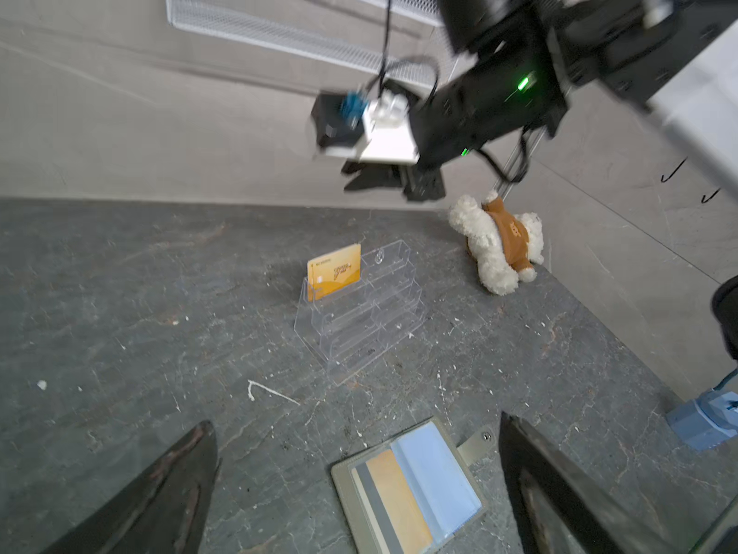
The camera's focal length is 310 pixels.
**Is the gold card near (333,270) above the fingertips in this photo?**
Yes.

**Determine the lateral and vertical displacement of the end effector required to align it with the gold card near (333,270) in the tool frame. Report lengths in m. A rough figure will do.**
Left by 0.04 meters; down by 0.11 meters.

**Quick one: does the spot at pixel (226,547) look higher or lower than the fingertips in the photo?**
Lower.

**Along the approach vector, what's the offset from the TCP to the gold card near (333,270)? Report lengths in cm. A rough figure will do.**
Around 31 centimeters.

